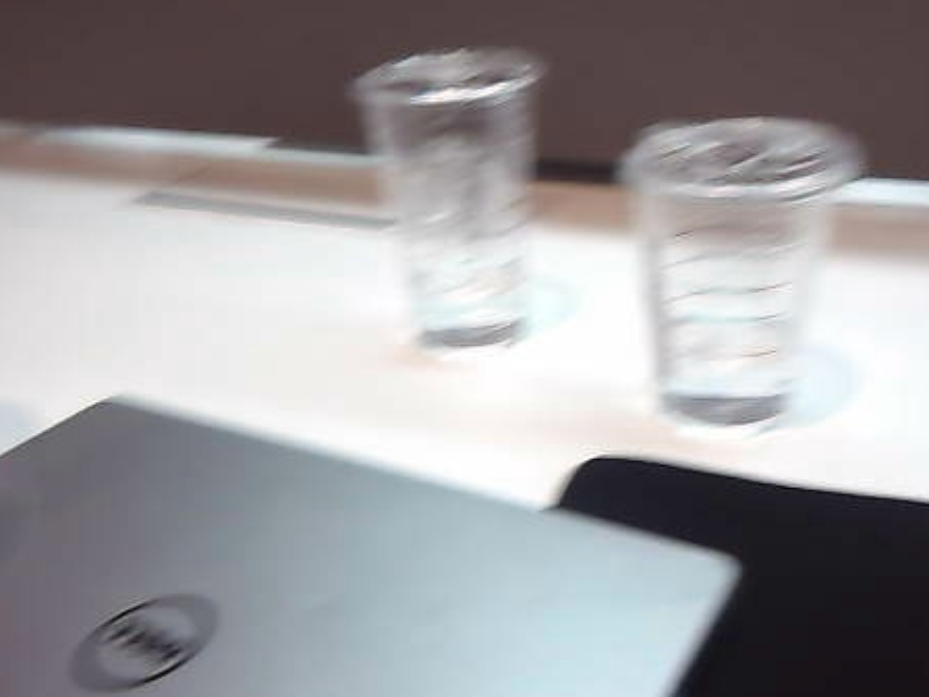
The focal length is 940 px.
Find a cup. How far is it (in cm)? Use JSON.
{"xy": [728, 196], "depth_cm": 37.1}
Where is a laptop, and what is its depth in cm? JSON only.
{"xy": [216, 606], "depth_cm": 32.3}
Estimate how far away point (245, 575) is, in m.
0.336
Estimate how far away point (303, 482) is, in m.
0.386
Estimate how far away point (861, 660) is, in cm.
30.3
